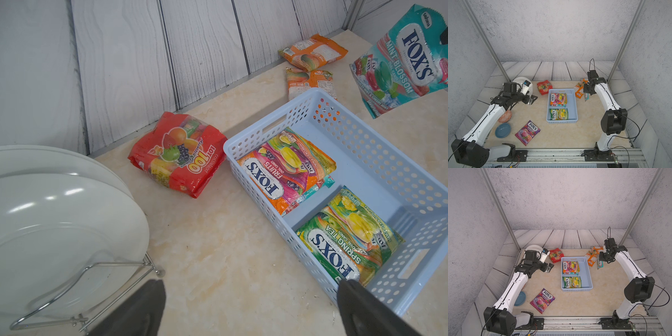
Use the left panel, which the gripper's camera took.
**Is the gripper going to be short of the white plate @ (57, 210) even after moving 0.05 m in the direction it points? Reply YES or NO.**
YES

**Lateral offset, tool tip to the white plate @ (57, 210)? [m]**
0.183 m to the left

